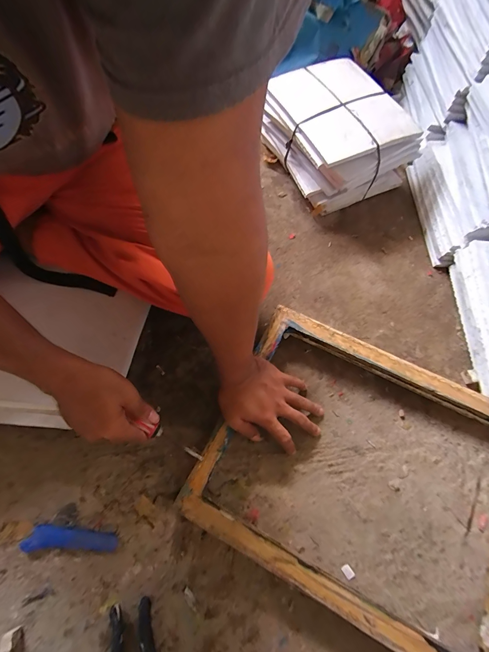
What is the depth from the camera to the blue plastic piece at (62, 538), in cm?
44.0
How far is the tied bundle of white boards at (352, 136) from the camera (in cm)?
66.4
